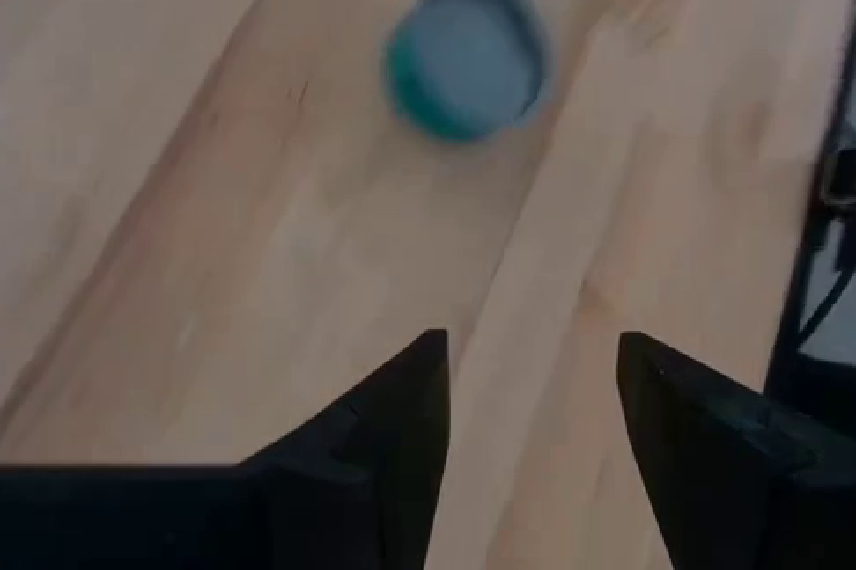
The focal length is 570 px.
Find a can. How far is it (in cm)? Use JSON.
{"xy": [465, 51], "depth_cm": 23.3}
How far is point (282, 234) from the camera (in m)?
0.218
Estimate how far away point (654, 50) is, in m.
0.322
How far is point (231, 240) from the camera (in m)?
0.209
